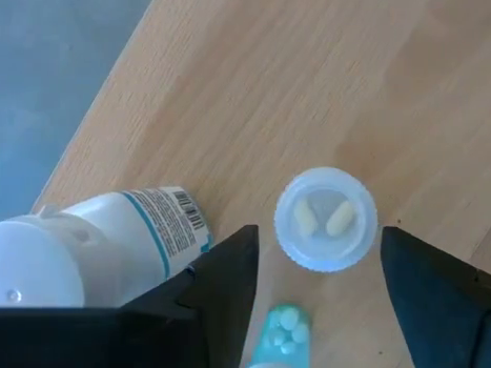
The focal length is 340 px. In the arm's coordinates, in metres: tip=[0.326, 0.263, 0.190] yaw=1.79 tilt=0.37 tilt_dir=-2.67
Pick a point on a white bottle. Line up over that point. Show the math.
White bottle: pixel (84, 256)
Where the gripper would land: (327, 243)
Error right in the image ≈ -0.063 m
Error up in the image ≈ 0.001 m
Image right, in the arm's axes = (cos(yaw), sin(yaw)) = (cos(1.79), sin(1.79)) = (-0.217, 0.976)
Image up, in the arm's axes = (-sin(yaw), cos(yaw)) = (-0.976, -0.217)
Move = error right × image right + error up × image up = -0.063 × (-0.217, 0.976) + 0.001 × (-0.976, -0.217) = (0.013, -0.062) m
Target = tip + move = (0.326, 0.263) + (0.013, -0.062) = (0.339, 0.201) m
Length of the move = √(0.013² + (-0.062)²) = 0.063 m
Lined up before moving (within 0.02 m)? 0.063 ≥ 0.02, so no
